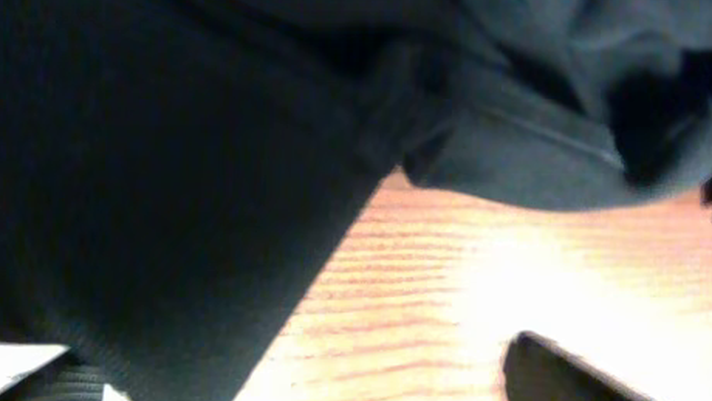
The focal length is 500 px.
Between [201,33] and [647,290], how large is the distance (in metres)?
0.202

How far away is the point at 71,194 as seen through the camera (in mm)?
94

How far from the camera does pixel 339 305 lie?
13.3 cm

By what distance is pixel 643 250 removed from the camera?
0.663 feet

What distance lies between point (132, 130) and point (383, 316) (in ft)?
0.274

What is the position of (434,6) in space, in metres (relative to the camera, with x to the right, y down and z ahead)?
(0.019, -0.049, 0.126)

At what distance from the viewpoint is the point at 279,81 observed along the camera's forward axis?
111 millimetres

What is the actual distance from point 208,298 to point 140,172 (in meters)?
0.032

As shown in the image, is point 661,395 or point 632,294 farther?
point 661,395

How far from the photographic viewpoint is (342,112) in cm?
11.8

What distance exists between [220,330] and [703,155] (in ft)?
0.596

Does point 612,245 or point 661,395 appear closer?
point 612,245

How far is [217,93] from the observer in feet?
0.344

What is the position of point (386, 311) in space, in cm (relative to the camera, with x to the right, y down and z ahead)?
(0.8, 3.1, 14.3)

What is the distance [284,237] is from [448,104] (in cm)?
5.4

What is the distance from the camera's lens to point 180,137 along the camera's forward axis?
0.337ft

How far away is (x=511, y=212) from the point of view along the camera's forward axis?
0.154 metres

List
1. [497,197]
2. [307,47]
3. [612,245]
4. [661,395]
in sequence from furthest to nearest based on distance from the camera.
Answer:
1. [661,395]
2. [612,245]
3. [497,197]
4. [307,47]

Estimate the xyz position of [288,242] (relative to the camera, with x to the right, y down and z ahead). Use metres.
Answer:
(-0.016, 0.010, 0.119)

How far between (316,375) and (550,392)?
0.247 feet

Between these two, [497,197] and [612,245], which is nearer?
[497,197]

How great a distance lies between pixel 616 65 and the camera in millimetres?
170

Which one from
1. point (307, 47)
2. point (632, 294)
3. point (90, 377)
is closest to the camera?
point (90, 377)
